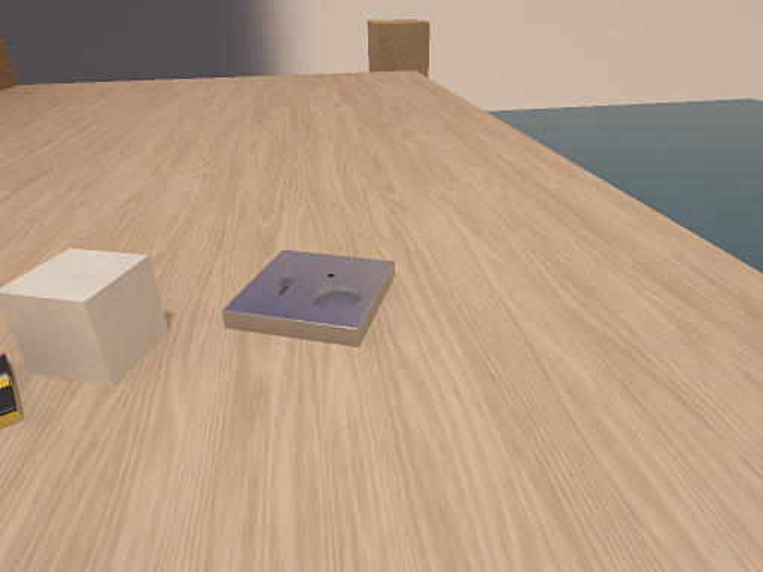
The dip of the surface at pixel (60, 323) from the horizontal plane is 90 degrees.
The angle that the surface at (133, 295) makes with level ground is 90 degrees.
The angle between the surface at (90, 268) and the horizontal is 0 degrees.
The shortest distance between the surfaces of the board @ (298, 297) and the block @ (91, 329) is 37 mm.
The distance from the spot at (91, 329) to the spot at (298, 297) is 124 mm.
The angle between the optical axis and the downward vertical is 61 degrees.
